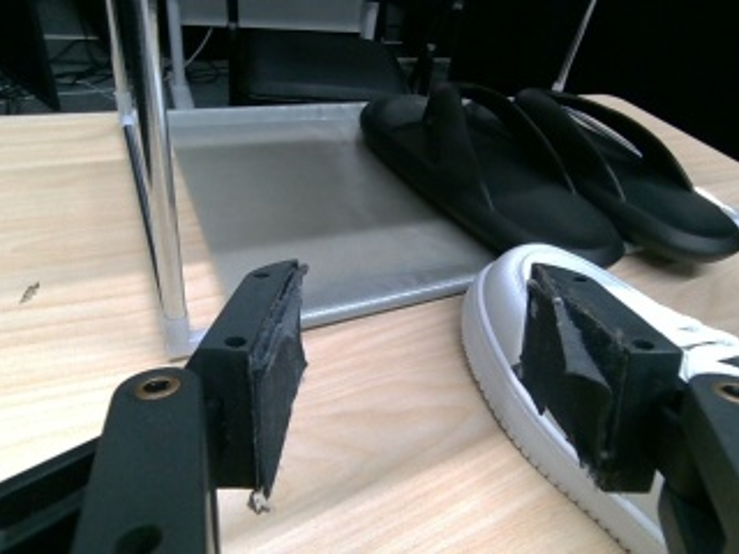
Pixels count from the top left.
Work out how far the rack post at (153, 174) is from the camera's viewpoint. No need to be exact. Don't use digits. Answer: Seven inches.
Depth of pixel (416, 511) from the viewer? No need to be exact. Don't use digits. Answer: Eight inches.
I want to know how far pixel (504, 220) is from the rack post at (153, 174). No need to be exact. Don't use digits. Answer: Nine inches.
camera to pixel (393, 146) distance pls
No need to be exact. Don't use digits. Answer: Sixteen inches.
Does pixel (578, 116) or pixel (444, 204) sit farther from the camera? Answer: Pixel (578, 116).
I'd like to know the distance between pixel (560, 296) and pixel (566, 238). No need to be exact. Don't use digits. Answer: Ten inches.
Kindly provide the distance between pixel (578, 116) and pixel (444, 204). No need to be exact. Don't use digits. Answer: Nine inches.
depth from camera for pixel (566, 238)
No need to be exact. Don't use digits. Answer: Twelve inches.
